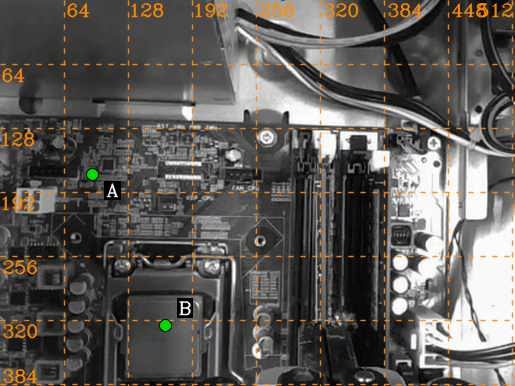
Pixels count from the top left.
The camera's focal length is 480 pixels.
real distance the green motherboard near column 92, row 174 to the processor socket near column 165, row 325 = 6.8 cm
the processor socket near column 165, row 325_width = 3.1 cm
